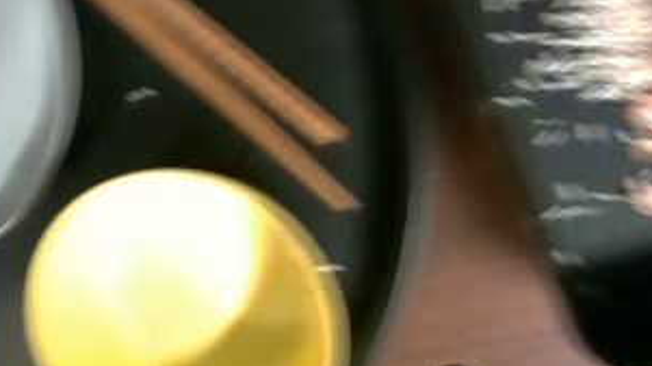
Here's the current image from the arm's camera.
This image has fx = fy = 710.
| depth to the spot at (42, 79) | 0.289 m. |
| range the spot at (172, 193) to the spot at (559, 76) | 0.148 m. |
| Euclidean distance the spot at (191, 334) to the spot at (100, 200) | 0.082 m. |
